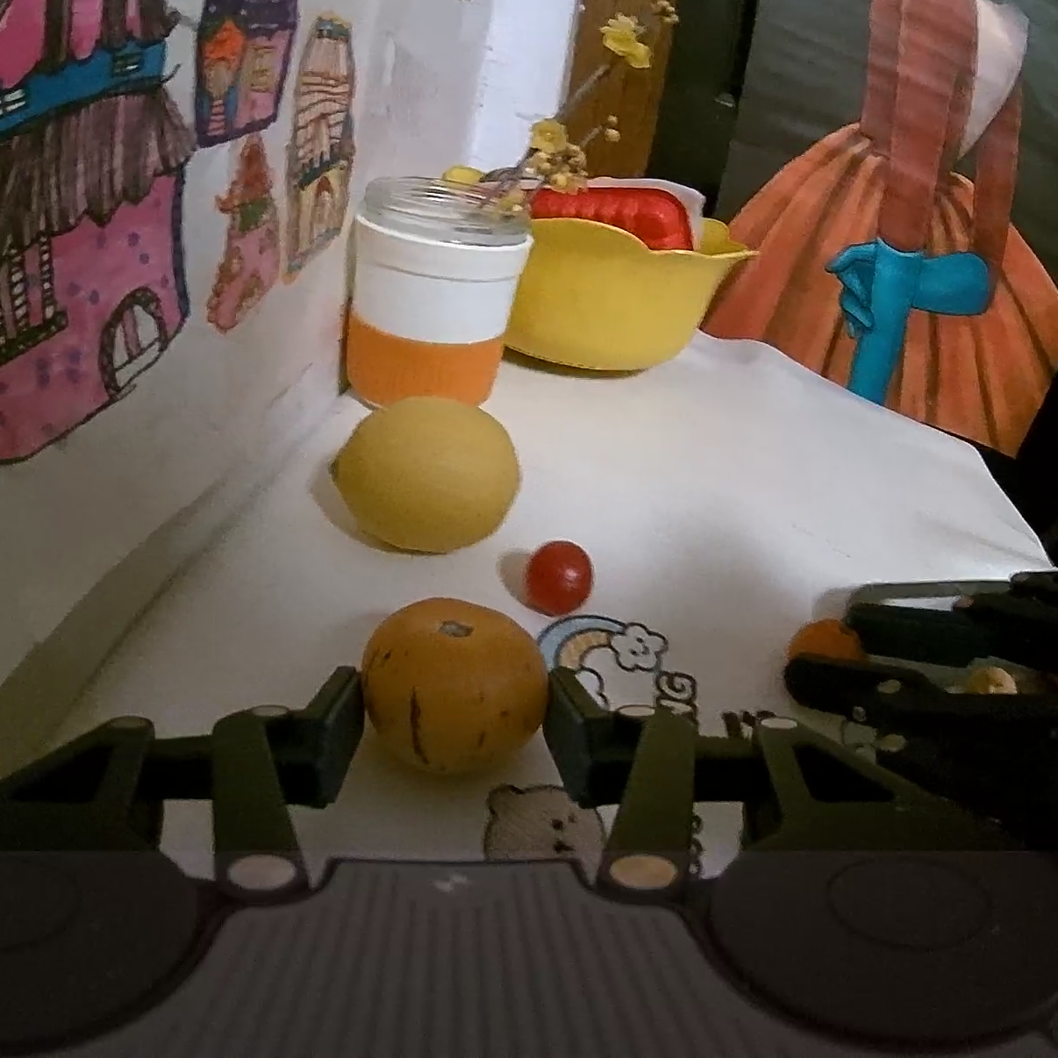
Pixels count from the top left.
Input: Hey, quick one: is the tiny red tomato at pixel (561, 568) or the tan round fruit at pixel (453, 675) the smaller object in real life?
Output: tiny red tomato
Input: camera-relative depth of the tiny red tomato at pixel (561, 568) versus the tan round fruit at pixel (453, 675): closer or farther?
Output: farther
